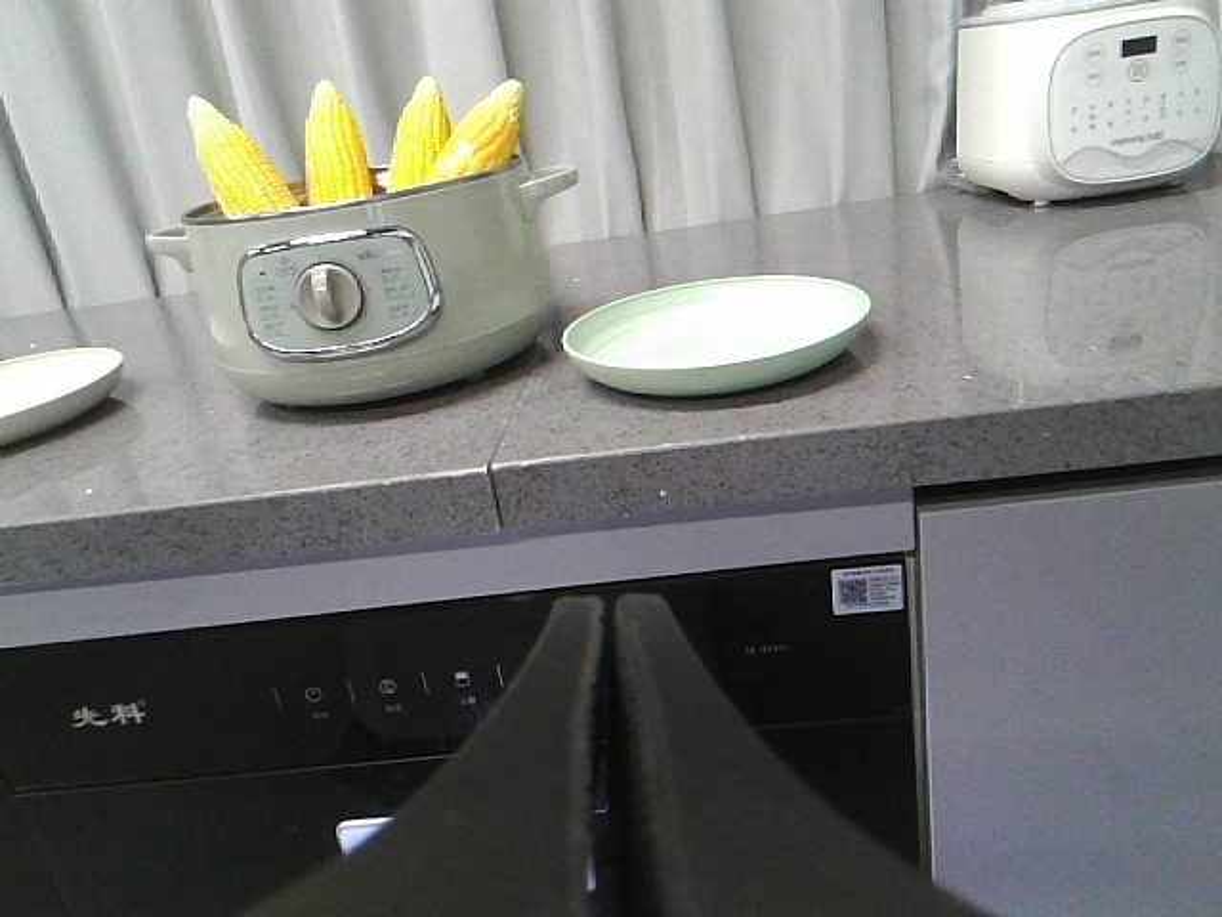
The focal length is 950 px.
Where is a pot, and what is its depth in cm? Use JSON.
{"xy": [354, 285], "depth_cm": 57.0}
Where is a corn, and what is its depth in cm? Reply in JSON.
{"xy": [337, 157], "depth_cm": 72.9}
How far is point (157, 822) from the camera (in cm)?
64.2
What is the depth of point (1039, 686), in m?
0.563
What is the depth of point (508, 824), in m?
0.069
